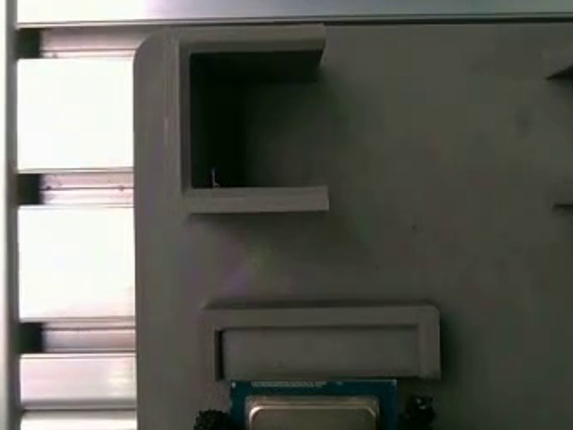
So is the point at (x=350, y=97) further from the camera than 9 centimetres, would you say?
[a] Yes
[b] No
a
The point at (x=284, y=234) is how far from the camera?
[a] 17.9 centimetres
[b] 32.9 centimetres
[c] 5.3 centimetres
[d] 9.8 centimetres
a
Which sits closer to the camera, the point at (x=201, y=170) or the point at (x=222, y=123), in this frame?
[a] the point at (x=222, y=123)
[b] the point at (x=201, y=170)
b
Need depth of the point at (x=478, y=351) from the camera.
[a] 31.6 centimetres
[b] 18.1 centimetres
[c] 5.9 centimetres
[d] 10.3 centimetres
b
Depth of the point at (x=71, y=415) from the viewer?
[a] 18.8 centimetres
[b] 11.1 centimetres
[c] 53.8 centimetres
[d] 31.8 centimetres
a
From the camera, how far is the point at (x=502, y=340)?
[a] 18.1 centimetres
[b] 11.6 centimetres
a
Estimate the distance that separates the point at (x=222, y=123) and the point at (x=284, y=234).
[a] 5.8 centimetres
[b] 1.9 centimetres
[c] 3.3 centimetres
c
